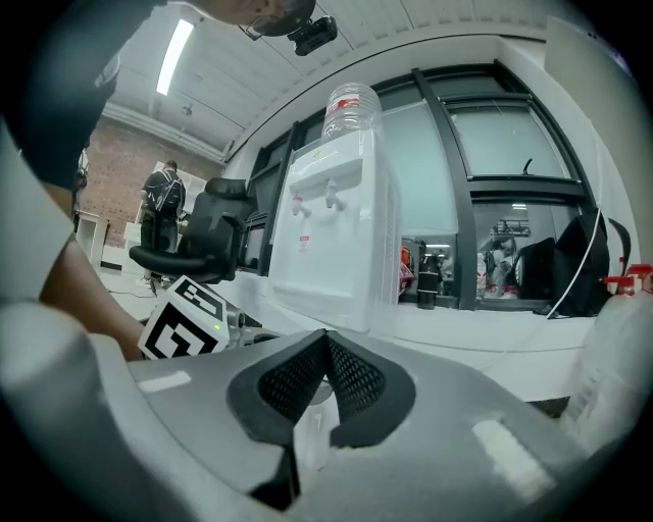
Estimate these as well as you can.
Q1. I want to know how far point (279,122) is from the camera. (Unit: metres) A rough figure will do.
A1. Depth: 1.76 m.

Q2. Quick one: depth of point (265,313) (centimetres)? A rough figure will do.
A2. 94 cm or so.

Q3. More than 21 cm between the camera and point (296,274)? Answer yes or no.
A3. yes

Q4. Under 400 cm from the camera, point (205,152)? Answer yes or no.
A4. yes

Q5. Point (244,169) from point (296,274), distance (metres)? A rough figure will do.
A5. Around 2.50 m, point to point.

